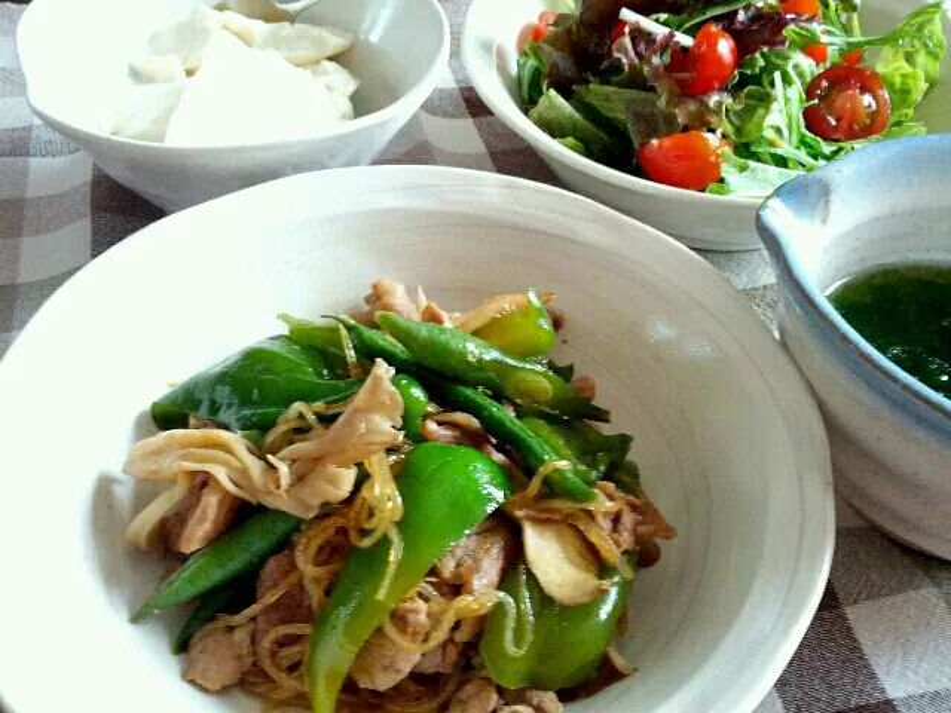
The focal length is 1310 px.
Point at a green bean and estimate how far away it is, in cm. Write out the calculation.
Location: (488, 366)
Edges: (378, 321), (609, 419)
Apparent size = √((609 - 378)² + (419 - 321)²) = 251 px
Physical size ≈ 5.8 cm
Distance = focal length · physical size / apparent size = 1310 · 5.8 / 251 = 30.3 cm
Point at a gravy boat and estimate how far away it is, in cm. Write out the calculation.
Location: (837, 355)
Edges: (849, 156), (899, 539)
Apparent size = √((899 - 849)² + (539 - 156)²) = 386 px
Physical size ≈ 8.6 cm
Distance = focal length · physical size / apparent size = 1310 · 8.6 / 386 = 29.2 cm
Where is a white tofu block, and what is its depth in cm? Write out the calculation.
Location: (250, 100)
Edges: (180, 101), (338, 101)
Apparent size = 338 - 180 = 158 px
Physical size ≈ 4.5 cm
Distance = focal length · physical size / apparent size = 1310 · 4.5 / 158 = 37.3 cm
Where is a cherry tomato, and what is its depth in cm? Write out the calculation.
Location: (846, 104)
Edges: (803, 110), (890, 101)
Apparent size = √((890 - 803)² + (110 - 101)²) = 87 px
Physical size ≈ 2.9 cm
Distance = focal length · physical size / apparent size = 1310 · 2.9 / 87 = 43.7 cm
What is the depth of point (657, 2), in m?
0.45
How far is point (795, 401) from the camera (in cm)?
28.5
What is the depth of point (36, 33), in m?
0.38
